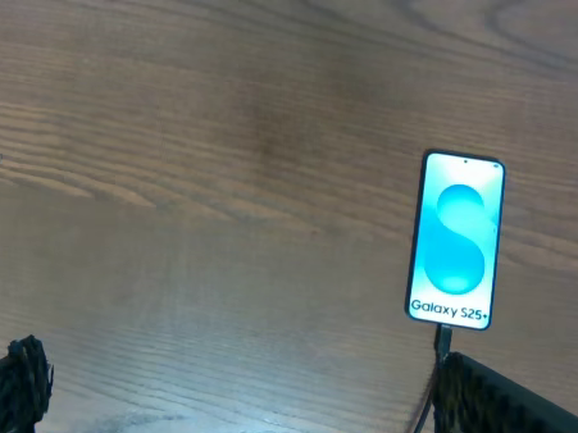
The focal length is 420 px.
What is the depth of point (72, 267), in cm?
38.7
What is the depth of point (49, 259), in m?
0.388
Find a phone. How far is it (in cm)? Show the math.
Location: (453, 263)
Endpoints: (446, 324), (466, 154)
Apparent span = √((466 - 446)² + (324 - 154)²) = 171 px
Real span ≈ 15.8 cm
Depth = focal length × real span / apparent span = 420 × 15.8 / 171 = 38.8 cm
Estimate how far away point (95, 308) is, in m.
0.382
